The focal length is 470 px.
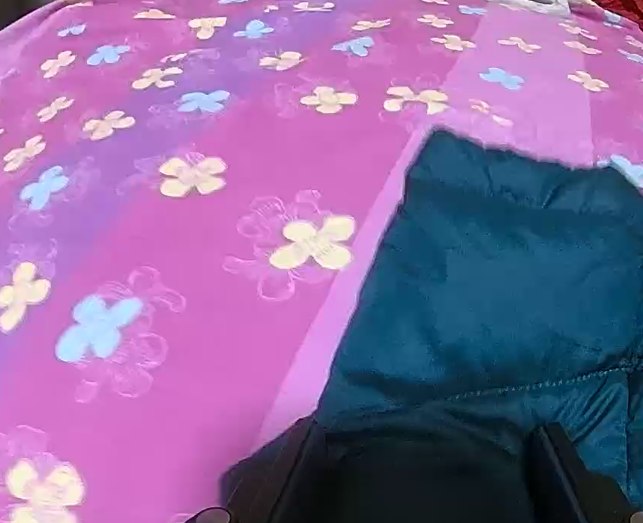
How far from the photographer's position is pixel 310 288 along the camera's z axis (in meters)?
0.196

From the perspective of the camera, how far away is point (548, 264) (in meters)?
0.175

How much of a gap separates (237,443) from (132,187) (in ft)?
0.542

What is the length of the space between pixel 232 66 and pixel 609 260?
312 millimetres

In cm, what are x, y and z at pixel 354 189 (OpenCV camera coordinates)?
(1.6, -3.7, 23.9)

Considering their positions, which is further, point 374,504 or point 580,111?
point 580,111

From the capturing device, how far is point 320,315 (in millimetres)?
186

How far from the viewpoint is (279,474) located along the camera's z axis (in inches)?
3.57

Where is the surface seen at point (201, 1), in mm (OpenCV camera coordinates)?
(-165, -322, 504)

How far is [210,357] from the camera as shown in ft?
0.575

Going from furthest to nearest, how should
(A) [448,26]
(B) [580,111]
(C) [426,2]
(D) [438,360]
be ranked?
(C) [426,2] → (A) [448,26] → (B) [580,111] → (D) [438,360]

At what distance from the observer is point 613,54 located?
0.420 m

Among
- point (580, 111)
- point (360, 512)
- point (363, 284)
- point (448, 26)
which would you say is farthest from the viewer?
point (448, 26)

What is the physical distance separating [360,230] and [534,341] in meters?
0.096

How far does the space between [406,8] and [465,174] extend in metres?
0.333

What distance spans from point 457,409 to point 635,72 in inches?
18.02

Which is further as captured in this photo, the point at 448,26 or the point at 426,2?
the point at 426,2

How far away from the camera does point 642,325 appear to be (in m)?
0.153

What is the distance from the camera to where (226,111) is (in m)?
0.301

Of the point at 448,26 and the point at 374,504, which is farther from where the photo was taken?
the point at 448,26

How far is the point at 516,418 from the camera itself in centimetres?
13.4

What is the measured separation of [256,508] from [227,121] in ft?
0.843

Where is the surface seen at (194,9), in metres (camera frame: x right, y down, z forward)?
(-0.162, -0.293, 0.476)
